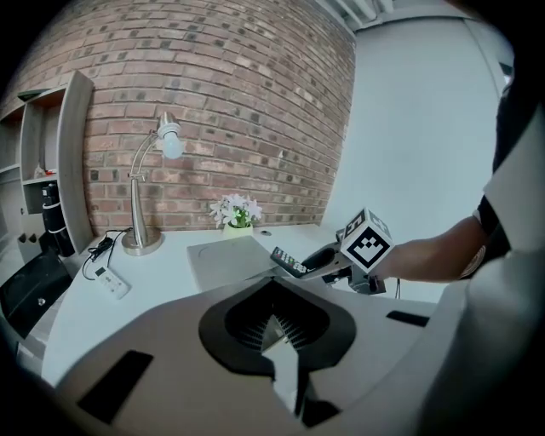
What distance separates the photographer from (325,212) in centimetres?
98.5

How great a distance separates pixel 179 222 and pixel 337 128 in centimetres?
108.0

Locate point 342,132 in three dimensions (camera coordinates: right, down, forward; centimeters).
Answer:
(52.3, -60.6, 76.2)

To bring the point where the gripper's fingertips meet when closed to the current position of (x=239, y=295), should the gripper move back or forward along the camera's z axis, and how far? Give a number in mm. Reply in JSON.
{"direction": "back", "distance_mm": 34}

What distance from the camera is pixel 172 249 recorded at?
0.381 m

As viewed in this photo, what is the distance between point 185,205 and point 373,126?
1185 millimetres

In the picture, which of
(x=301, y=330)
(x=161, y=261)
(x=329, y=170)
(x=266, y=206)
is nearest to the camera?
(x=301, y=330)

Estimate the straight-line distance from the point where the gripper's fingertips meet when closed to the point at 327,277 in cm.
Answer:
15.6

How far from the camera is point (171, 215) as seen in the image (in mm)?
452

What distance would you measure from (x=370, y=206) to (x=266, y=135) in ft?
2.433

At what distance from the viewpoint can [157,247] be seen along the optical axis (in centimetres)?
35.5

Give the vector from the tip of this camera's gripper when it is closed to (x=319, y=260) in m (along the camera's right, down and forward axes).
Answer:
(0.110, 0.052, 0.178)

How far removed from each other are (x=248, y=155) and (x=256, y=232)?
1.205ft

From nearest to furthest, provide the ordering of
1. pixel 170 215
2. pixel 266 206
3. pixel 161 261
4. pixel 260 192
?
1. pixel 161 261
2. pixel 170 215
3. pixel 260 192
4. pixel 266 206

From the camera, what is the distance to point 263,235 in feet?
2.072

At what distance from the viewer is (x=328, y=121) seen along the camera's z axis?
2.165 ft

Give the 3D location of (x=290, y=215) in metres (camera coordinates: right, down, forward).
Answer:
(0.129, -0.002, 0.803)

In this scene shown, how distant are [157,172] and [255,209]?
15.44 inches

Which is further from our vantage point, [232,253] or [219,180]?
[219,180]

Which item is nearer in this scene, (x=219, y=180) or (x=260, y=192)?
(x=219, y=180)

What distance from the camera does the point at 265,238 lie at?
2.005 feet

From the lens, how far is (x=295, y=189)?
28.97 inches

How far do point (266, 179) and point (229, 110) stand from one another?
34.4 cm

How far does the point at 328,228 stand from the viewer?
38.16 inches

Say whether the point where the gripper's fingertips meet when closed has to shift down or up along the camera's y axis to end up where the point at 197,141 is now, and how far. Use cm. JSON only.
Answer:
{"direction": "up", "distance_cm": 33.0}

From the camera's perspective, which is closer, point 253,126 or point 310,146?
point 253,126

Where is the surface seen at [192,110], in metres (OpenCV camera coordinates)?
(-0.281, -0.382, 0.342)
